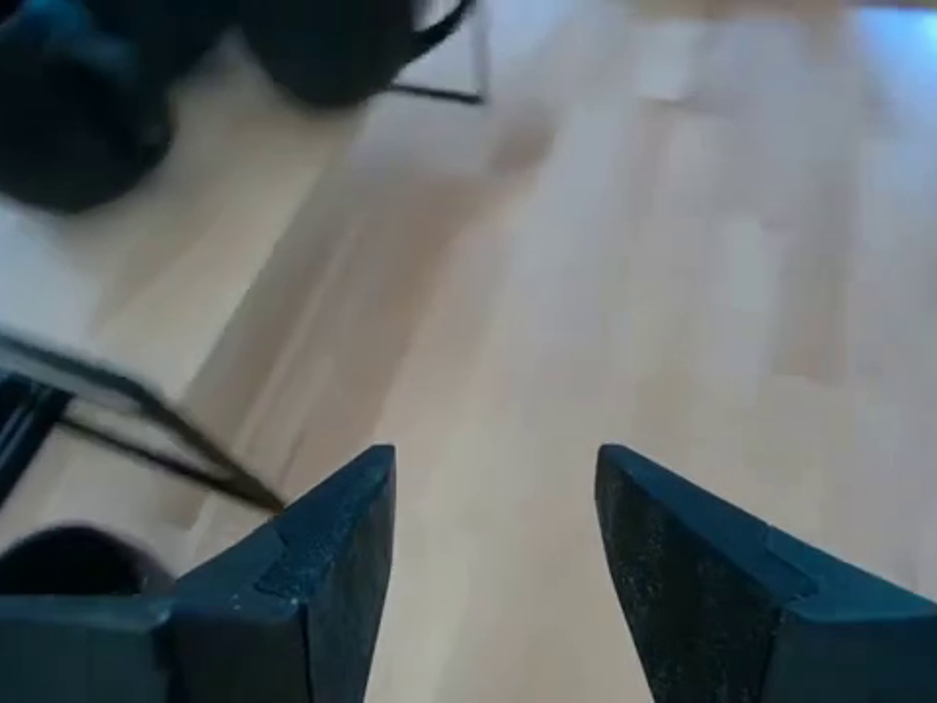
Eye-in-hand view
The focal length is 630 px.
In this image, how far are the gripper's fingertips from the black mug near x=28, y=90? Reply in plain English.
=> Straight-line range from the fingertips to the black mug near x=28, y=90: 286mm.
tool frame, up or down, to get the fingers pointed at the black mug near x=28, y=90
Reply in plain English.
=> For pointing at the black mug near x=28, y=90, the required vertical shift in the gripper frame is up.
